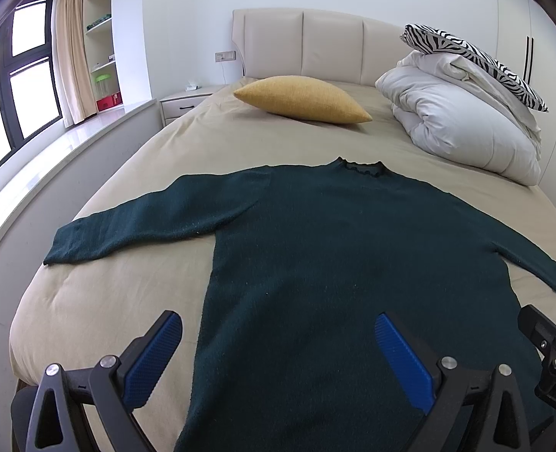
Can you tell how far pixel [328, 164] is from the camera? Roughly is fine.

42 cm

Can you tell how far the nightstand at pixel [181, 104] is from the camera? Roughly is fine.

140 cm

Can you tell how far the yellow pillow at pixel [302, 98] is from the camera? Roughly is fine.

58 cm

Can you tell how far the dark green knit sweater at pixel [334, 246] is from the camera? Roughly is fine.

27 cm

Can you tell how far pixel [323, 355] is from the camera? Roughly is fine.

17 cm

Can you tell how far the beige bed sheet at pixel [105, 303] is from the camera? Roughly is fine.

19 cm

